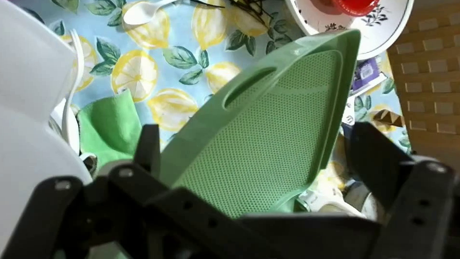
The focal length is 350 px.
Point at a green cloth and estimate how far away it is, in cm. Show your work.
Pixel: (110, 126)
Opposite edges: (79, 141), (139, 121)
Size in the image = sqrt((139 - 79)^2 + (141 - 121)^2) = 63 px
Real size ≈ 8.6 cm
Distance from the camera = focal length * real size / size in the image = 350 * 8.6 / 63 = 47.8 cm
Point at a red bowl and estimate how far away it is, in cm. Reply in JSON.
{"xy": [359, 3], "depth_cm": 65.6}
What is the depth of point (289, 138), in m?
0.342
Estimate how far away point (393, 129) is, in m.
0.760
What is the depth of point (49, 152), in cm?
19.8
